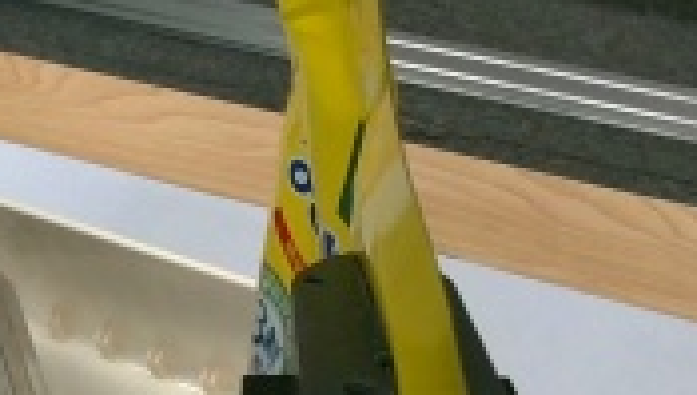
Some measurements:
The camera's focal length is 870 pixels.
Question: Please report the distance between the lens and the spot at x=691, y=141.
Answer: 46.0in

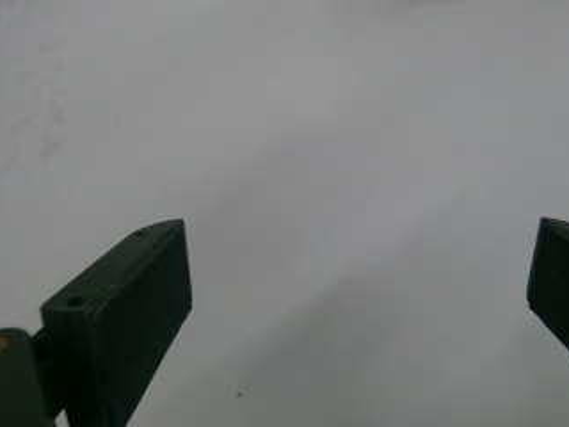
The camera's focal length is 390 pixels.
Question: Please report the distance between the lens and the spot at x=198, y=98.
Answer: 8.4in

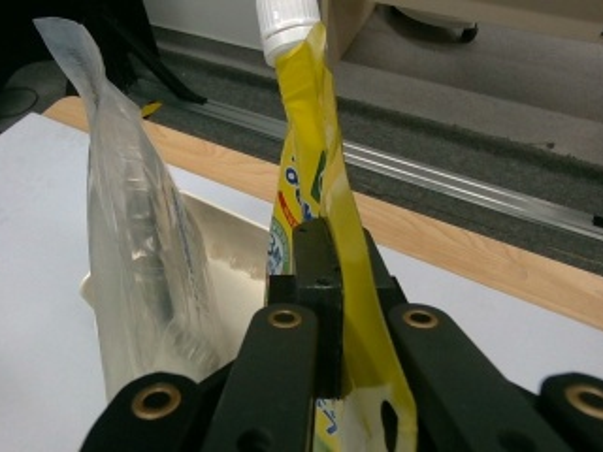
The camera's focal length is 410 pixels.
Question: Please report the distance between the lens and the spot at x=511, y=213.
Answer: 46.3in

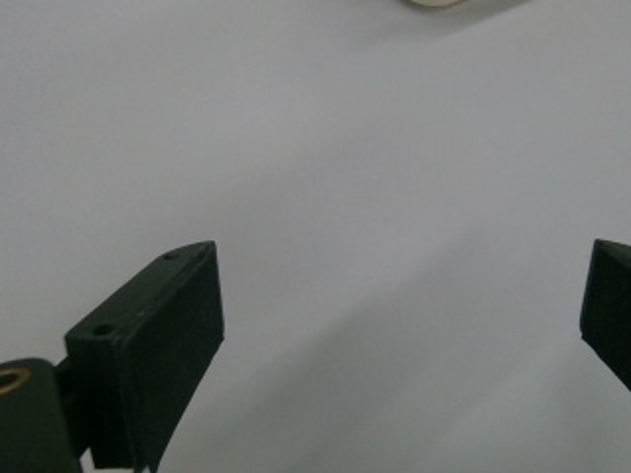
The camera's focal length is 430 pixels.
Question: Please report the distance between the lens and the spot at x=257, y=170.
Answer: 7.3in

